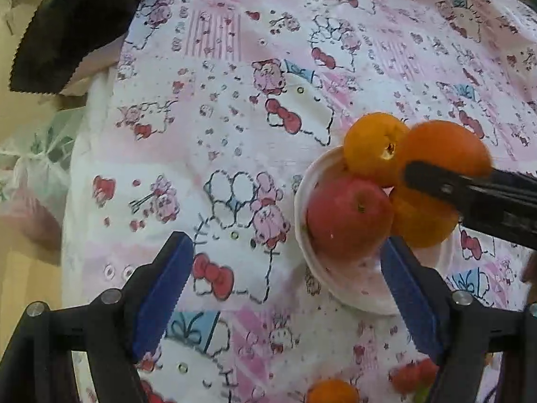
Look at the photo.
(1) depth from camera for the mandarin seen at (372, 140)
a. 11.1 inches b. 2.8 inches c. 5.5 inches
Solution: a
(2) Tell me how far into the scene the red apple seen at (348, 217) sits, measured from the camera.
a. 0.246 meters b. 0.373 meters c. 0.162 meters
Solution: a
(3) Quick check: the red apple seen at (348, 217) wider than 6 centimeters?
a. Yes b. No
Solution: a
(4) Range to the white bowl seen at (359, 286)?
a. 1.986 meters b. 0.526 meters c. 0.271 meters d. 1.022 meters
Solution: c
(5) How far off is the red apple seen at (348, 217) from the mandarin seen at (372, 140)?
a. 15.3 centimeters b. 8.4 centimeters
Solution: b
